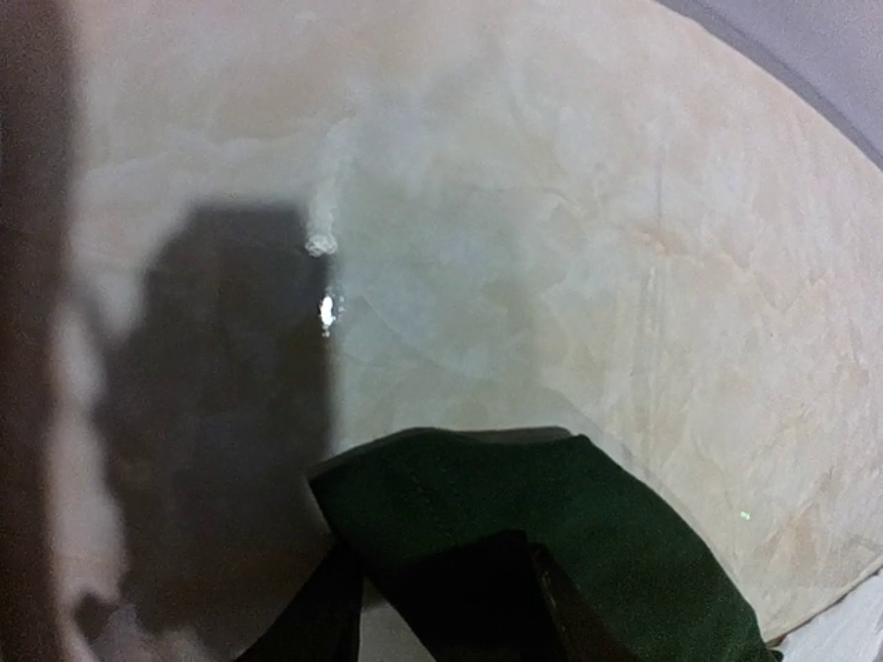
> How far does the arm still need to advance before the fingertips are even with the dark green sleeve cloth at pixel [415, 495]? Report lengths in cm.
Roughly 0.9 cm
